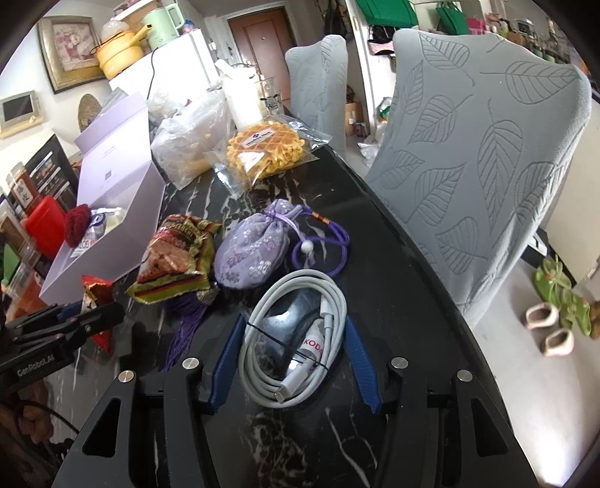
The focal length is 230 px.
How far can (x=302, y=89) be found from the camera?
621 mm

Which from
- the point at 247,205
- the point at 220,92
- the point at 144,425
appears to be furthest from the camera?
the point at 220,92

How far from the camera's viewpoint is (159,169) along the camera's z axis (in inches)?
16.17

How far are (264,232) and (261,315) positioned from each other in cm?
6.3

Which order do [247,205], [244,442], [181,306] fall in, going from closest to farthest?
[244,442], [181,306], [247,205]

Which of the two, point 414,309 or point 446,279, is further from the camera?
point 446,279

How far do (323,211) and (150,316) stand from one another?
18.6 centimetres

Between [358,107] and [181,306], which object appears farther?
[358,107]

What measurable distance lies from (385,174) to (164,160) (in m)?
0.449

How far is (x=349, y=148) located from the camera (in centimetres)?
178.9

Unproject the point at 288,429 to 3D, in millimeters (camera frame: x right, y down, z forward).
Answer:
(-4, 93, 99)

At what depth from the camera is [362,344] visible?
88 millimetres

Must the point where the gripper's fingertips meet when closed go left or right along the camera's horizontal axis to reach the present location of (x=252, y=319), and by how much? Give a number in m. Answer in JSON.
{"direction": "left", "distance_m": 0.022}

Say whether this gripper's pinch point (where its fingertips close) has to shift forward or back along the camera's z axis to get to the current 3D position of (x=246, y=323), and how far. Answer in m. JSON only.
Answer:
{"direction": "back", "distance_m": 0.020}

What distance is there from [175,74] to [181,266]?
1.086 metres

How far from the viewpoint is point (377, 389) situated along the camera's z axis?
0.212 feet

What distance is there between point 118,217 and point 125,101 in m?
0.353

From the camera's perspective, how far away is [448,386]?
0.060 m

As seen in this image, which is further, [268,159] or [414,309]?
[268,159]

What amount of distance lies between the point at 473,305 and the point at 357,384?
311 mm

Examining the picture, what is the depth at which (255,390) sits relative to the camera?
0.310ft

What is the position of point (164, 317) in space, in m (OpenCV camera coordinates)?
(-0.112, 0.052, 0.171)

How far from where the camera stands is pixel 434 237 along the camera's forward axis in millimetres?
353

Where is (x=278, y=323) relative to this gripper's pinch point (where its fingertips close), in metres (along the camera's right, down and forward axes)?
(-0.012, 0.005, 0.010)

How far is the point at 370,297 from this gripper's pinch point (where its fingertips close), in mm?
50

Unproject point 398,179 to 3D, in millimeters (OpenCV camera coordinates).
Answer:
(217, -161, 431)

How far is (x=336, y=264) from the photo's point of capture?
0.166 metres
